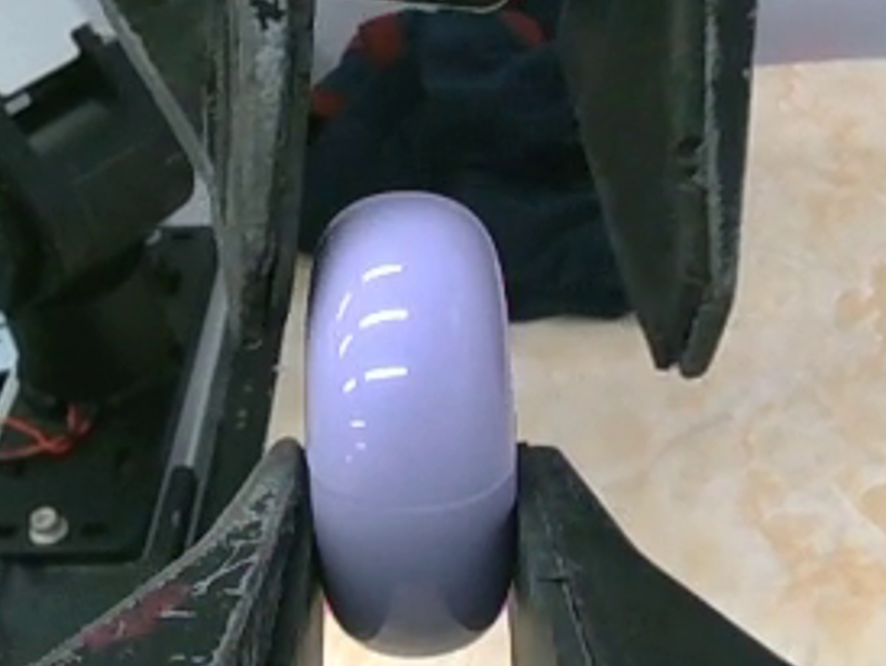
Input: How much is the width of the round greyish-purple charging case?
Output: 1.9 cm.
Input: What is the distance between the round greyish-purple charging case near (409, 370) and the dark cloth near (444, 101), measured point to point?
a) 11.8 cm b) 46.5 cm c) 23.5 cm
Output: b)
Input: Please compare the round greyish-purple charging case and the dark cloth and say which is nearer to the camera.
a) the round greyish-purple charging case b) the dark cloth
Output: a)
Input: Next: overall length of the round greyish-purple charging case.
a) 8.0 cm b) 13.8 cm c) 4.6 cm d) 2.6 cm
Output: c)
